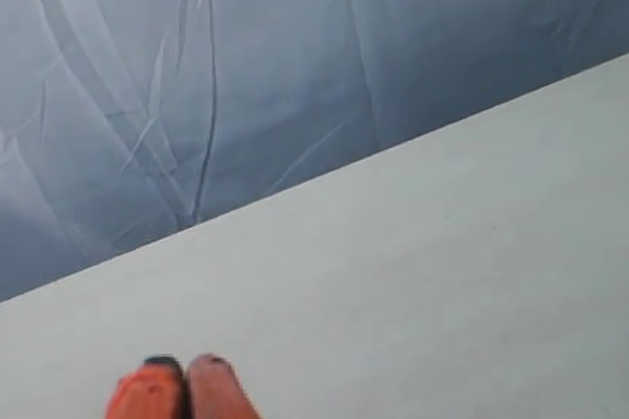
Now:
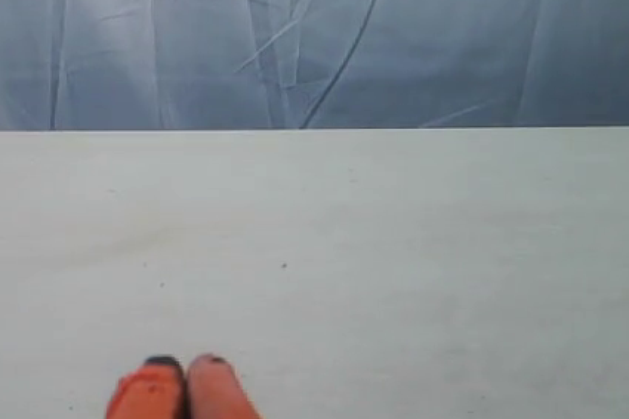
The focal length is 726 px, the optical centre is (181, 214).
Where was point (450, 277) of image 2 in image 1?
[362, 356]
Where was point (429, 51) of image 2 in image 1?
[279, 97]
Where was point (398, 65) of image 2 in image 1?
[258, 118]
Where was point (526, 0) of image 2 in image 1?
[343, 29]
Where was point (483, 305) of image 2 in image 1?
[395, 378]
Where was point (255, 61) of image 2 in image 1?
[132, 161]
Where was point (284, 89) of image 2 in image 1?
[168, 174]
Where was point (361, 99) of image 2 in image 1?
[238, 156]
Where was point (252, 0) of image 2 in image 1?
[108, 114]
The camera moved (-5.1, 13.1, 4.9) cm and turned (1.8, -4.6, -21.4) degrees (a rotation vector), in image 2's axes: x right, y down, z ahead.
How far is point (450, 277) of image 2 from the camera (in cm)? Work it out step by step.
In image 1: (362, 356)
Lens distortion: small
Corrected for the turn = (362, 356) rotated by (-1.8, 4.6, 21.4) degrees = (355, 451)
Disparity in y = 451 - 277 = 174 px
Pixels from centre = 451 - 214 = 237 px
Depth = (focal length · move down - pixels from centre · move ahead) / disparity = (726 · 13.1 - 237 · 4.9) / 174 = (9510.6 - 1161.3) / 174 = 8349.3 / 174 = 48.0 cm
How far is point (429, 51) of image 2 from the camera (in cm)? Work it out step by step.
In image 1: (279, 97)
Lens distortion: small
Corrected for the turn = (279, 97) rotated by (-1.8, 4.6, 21.4) degrees = (370, 173)
Disparity in y = 173 - 51 = 122 px
Pixels from centre = 173 - 214 = -41 px
Depth = (focal length · move down - pixels from centre · move ahead) / disparity = (726 · 13.1 - (-41) · 4.9) / 122 = (9510.6 - (-200.9)) / 122 = 9711.5 / 122 = 79.6 cm
